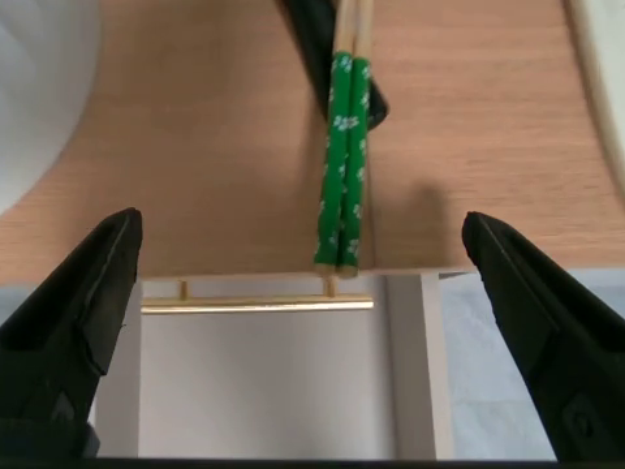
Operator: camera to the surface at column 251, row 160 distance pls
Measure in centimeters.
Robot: Approximately 18.0 centimetres.
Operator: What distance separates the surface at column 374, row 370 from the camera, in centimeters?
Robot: Approximately 54.2 centimetres.
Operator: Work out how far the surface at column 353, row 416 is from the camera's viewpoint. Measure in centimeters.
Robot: Approximately 53.4 centimetres.
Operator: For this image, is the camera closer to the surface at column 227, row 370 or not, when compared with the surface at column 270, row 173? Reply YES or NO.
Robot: NO.
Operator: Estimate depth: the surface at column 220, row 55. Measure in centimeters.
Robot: Approximately 18.6 centimetres.
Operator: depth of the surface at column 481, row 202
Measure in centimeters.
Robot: Approximately 18.7 centimetres.
